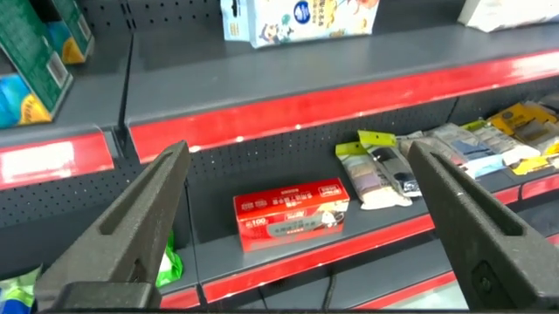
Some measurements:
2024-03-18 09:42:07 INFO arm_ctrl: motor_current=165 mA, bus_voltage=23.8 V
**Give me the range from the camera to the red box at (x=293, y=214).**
585 mm

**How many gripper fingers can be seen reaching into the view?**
Two

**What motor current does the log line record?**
165 mA

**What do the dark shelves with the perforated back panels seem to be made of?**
They seem to be made of painted metal.

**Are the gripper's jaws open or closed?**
Open

